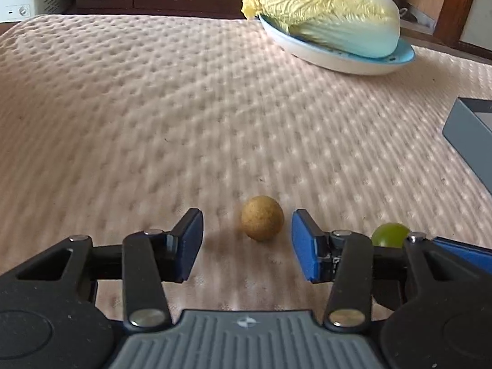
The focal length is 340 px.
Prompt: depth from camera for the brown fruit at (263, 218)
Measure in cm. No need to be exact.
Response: In camera coordinates, the brown fruit at (263, 218) has a depth of 17 cm.

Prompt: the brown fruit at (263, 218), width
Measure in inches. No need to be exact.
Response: A grasp on the brown fruit at (263, 218) requires a jaw opening of about 1 in.

